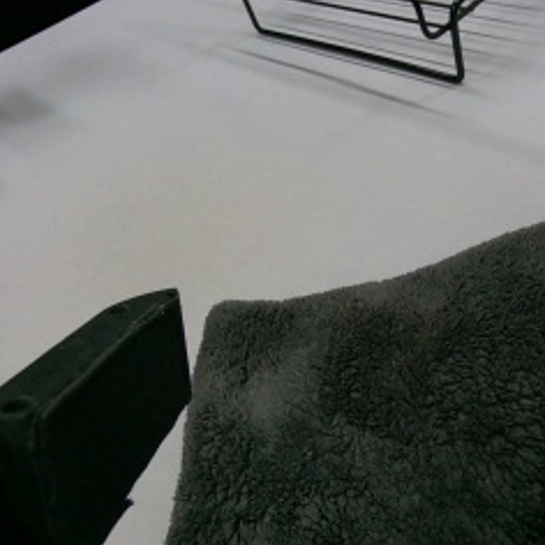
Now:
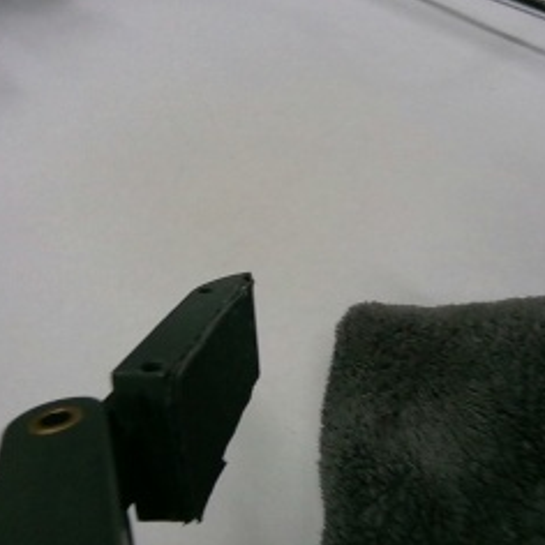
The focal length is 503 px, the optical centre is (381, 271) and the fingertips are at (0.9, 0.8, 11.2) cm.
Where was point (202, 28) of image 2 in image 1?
[151, 119]
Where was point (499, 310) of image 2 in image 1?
[326, 296]
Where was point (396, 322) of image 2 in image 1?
[244, 311]
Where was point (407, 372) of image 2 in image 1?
[254, 350]
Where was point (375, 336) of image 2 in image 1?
[228, 323]
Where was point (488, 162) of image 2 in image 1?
[359, 194]
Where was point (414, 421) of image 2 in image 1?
[256, 384]
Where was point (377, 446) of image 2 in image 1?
[222, 403]
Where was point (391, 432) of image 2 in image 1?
[236, 394]
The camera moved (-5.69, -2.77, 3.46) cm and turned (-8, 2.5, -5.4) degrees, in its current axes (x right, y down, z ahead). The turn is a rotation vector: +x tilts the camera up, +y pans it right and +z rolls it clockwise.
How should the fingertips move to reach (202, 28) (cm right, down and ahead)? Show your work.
Match in image 1: (151, 119)
Lens distortion: small
Corrected for the turn = (151, 119) rotated by (8, -2.5, 5.4) degrees = (130, 10)
Disparity in x = 130 - 202 = -72 px
Pixels from centre = 130 - 381 = -251 px
Depth = (focal length × move right - pixels from centre × move ahead) / disparity = (503 × (-5.69) - (-251) × 3.46) / (-72) = (-2862.07 - (-868.46)) / (-72) = -1993.61 / (-72) = 27.7 cm
Right of the camera = (x - centre x) × depth / focal length = (202 - 381) × 27.7 / 503 = -9.9 cm
Down from the camera = (y - centre y) × depth / focal length = (28 - 271) × 27.7 / 503 = -13.4 cm
Offset = (right, down, depth) - fingertips = (-9.9, -13.4, 27.7) - (0.9, 0.8, 11.2) = (-10.8, -14.2, 16.5) cm
Is that point where the fingertips would close? no
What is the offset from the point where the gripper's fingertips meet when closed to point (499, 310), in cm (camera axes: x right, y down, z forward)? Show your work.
Match in image 1: (326, 296)
Lens distortion: small
Corrected for the turn = (326, 296) rotated by (8, -2.5, 5.4) degrees = (305, 219)
Disparity in x = 305 - 499 = -194 px
Pixels from centre = 305 - 381 = -76 px
Depth = (focal length × move right - pixels from centre × move ahead) / disparity = (503 × (-5.69) - (-76) × 3.46) / (-194) = (-2862.07 - (-262.96)) / (-194) = -2599.11 / (-194) = 13.4 cm
Right of the camera = (x - centre x) × depth / focal length = (499 - 381) × 13.4 / 503 = 3.1 cm
Down from the camera = (y - centre y) × depth / focal length = (310 - 271) × 13.4 / 503 = 1.0 cm
Offset = (right, down, depth) - fingertips = (3.1, 1.0, 13.4) - (0.9, 0.8, 11.2) = (2.2, 0.2, 2.2) cm
Is that point where the fingertips would close? no
